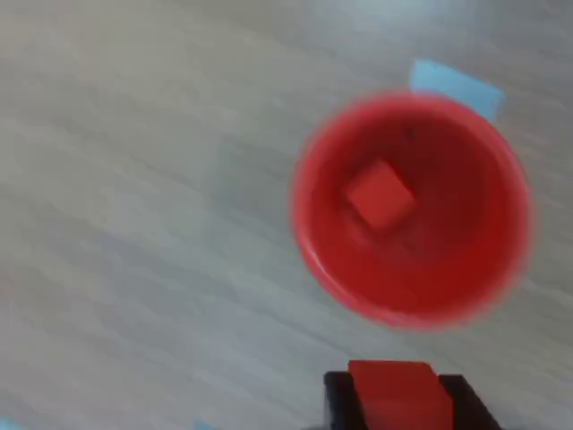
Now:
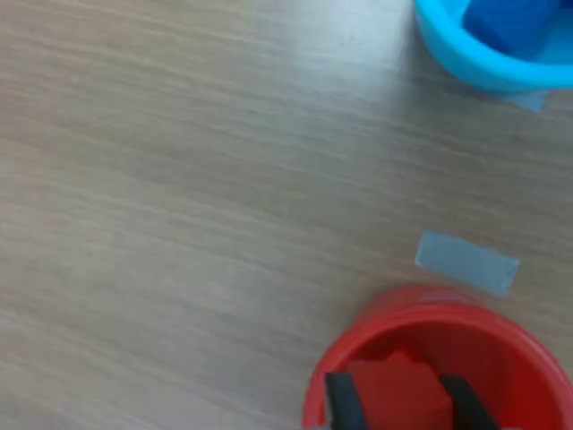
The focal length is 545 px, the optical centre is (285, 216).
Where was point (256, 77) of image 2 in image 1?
out of view
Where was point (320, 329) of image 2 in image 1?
hidden
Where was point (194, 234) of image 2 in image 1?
[215, 65]
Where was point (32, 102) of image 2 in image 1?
out of view
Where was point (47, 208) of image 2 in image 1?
[86, 37]
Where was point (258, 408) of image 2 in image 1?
[264, 225]
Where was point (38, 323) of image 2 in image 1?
[77, 144]
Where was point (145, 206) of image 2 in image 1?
[172, 37]
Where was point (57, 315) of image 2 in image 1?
[94, 137]
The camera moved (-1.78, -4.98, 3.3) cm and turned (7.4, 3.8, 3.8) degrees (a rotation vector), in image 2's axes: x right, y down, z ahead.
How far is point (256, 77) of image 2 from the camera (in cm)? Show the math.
In image 1: out of view, so can't triangulate
Depth ≈ 26.5 cm
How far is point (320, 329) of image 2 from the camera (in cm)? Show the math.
In image 1: hidden, so can't triangulate
Depth ≈ 27.0 cm
